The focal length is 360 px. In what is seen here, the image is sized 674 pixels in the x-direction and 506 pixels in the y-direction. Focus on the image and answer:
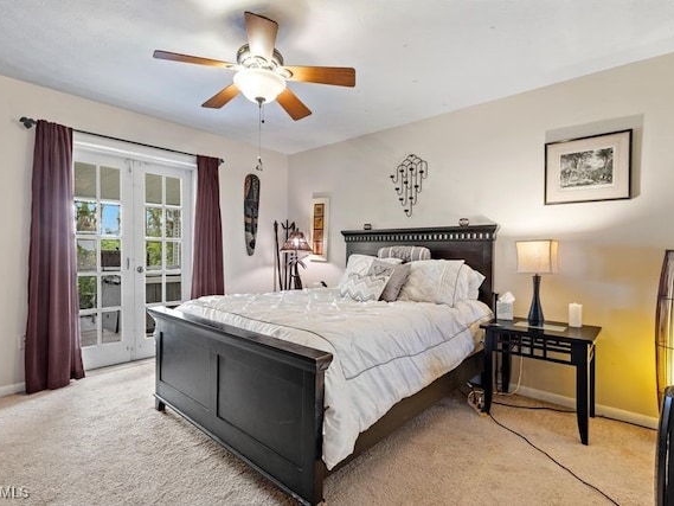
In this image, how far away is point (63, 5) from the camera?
2034 mm

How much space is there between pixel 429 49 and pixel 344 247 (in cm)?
252

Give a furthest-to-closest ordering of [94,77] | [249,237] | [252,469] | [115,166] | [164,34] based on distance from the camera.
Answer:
[249,237], [115,166], [94,77], [164,34], [252,469]

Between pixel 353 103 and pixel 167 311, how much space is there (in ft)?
8.02

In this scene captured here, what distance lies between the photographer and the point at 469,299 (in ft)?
10.5

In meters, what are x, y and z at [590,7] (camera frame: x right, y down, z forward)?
(1.45, -1.40, 2.10)

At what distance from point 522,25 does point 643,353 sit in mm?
2406

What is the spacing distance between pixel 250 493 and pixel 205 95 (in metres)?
3.10

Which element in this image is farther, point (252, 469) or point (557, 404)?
point (557, 404)

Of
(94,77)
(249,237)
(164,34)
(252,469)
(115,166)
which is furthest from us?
(249,237)

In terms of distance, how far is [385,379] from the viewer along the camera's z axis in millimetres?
1955

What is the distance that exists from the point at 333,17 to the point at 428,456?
267 cm

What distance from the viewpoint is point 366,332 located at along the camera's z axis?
196 centimetres

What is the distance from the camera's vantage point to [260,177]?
4901mm

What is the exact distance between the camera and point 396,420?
2.09m

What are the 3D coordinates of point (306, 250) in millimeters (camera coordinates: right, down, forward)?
(-394, -31, 4522)

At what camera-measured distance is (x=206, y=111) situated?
3.63 metres

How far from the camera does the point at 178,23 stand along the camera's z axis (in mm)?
2191

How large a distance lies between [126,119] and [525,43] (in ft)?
11.8

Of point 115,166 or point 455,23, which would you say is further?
point 115,166

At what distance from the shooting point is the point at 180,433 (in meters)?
2.35

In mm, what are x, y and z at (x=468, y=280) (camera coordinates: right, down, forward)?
(1146, 238, 3179)

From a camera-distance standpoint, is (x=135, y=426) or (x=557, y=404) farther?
(x=557, y=404)
